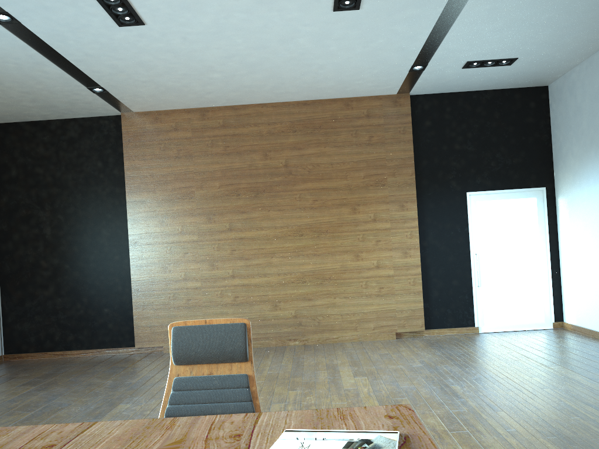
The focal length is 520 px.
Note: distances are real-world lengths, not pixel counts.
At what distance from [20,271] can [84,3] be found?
4980 millimetres

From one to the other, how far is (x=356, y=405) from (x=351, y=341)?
3178 millimetres

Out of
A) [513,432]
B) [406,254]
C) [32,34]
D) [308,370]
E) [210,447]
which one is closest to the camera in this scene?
[210,447]

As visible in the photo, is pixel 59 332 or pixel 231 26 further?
pixel 59 332

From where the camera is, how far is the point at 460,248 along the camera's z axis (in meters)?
7.94

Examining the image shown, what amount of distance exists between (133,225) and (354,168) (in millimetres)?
3500

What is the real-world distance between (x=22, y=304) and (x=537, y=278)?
7.97 m

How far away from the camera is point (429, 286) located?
7.94m

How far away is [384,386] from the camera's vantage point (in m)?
5.26

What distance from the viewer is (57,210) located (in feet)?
26.5

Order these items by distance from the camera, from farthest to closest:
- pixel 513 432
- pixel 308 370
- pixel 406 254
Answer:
pixel 406 254, pixel 308 370, pixel 513 432

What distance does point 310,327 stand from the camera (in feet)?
25.9

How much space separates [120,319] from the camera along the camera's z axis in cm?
804

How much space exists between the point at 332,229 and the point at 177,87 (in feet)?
9.81

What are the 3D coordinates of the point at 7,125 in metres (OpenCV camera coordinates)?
(-4.55, -1.91, 8.09)

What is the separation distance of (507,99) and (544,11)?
273 centimetres

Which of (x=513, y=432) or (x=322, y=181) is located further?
(x=322, y=181)

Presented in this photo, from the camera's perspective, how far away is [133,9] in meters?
4.70

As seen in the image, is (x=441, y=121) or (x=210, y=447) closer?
(x=210, y=447)

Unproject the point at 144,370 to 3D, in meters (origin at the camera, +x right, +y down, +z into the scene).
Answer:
(-2.00, 1.59, 6.71)

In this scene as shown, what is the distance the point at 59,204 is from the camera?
26.5 ft

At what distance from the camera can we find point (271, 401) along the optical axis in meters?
4.97

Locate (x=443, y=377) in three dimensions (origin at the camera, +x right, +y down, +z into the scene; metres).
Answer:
(1.51, 1.36, 5.46)
